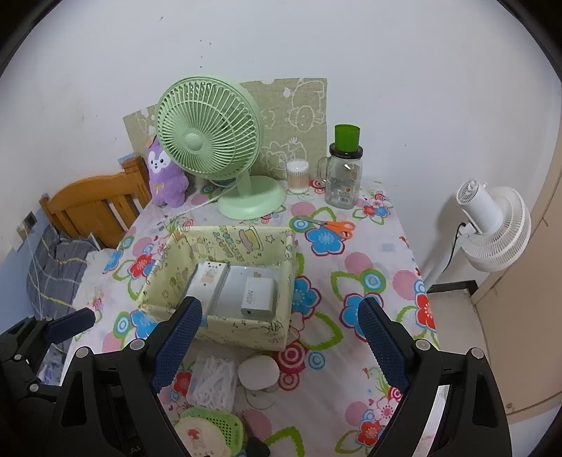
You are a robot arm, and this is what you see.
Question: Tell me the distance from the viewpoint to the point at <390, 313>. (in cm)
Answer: 30.5 centimeters.

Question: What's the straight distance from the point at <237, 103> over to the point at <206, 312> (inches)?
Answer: Roughly 12.9 inches in a straight line.

